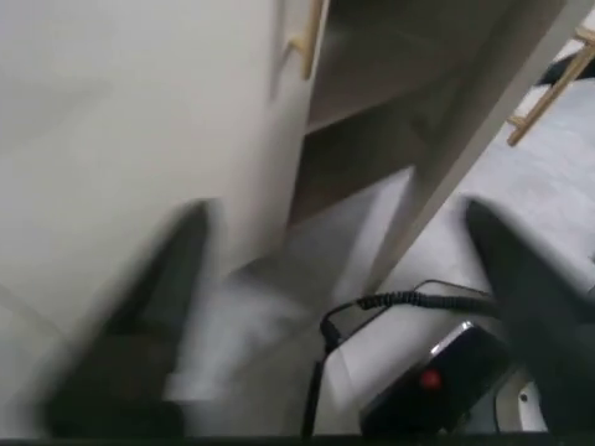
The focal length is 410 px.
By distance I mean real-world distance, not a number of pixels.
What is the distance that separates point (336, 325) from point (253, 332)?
224mm

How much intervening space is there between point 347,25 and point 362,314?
1.653 ft

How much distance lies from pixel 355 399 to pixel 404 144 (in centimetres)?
63.2

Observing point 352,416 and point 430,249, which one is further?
point 430,249

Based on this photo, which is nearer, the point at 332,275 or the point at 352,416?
the point at 352,416

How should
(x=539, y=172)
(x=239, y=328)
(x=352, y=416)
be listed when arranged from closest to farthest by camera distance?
(x=352, y=416)
(x=239, y=328)
(x=539, y=172)

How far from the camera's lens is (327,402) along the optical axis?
0.587 m

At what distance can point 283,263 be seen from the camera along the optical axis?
925 mm

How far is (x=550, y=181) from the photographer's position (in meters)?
1.149

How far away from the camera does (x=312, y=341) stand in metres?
0.852

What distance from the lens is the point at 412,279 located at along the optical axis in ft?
3.140

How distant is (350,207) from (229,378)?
0.498m

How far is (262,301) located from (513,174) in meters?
0.800

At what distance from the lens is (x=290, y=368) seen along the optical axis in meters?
0.820

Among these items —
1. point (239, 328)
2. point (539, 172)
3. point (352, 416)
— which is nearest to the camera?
point (352, 416)

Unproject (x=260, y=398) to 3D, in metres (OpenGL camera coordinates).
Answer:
(-0.071, -0.342, -0.785)

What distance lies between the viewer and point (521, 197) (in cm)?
109.9

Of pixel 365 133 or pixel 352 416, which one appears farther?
pixel 365 133

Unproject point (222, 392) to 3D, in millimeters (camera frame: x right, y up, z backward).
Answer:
(-144, -324, -775)

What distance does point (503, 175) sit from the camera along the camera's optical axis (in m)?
1.123

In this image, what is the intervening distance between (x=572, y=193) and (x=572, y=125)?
0.279 m

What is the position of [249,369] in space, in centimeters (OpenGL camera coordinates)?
(-9.5, -29.2, -80.4)

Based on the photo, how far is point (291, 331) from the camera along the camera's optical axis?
855 mm
